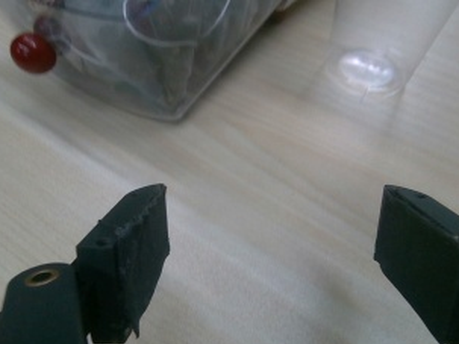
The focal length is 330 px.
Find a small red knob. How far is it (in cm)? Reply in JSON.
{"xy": [34, 55], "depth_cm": 13.9}
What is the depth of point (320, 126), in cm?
16.7
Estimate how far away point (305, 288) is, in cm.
12.1
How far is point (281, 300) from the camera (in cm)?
11.8
